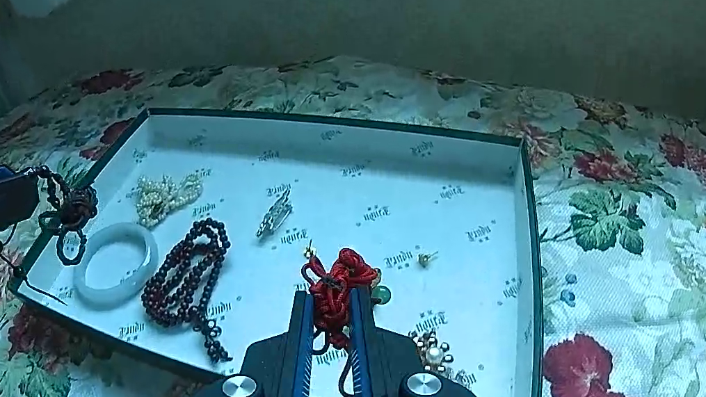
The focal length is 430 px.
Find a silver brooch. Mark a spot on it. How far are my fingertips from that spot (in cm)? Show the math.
Where the fingertips would meet: at (336, 316), depth: about 12.9 cm
Silver brooch: at (282, 207), depth: about 30.8 cm
Ahead = object depth - fingertip depth = 30.8 - 12.9 = 17.9 cm
Right of the fingertips: about -3.7 cm
Down from the fingertips: about -3.0 cm
Straight-line distance = sqrt(ahead^2 + right^2 + down^2) = sqrt(17.9^2 + (-3.7)^2 + (-3.0)^2) = 18.5 cm
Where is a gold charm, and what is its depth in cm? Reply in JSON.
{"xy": [437, 355], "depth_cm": 20.8}
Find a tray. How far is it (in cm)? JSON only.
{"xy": [379, 188], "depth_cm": 32.0}
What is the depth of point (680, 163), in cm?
34.4
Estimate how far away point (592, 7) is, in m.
0.420
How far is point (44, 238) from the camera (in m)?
0.267
